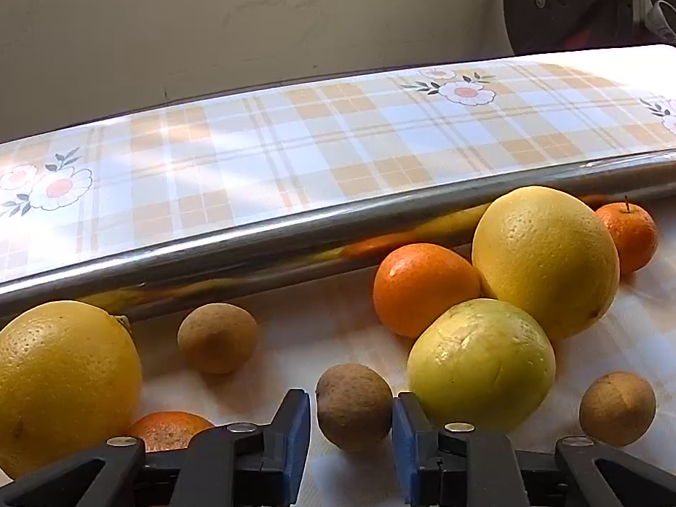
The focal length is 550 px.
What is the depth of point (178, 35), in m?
1.167
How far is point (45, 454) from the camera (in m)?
0.133
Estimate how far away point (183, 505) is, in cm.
7.4
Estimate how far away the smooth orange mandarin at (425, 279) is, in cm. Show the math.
Physical size ≈ 3.7 cm
Endpoints: (376, 312), (461, 256)
Apparent size = √((461 - 376)² + (312 - 256)²) = 102 px
Depth = focal length × physical size / apparent size = 550 × 3.7 / 102 = 20.0 cm
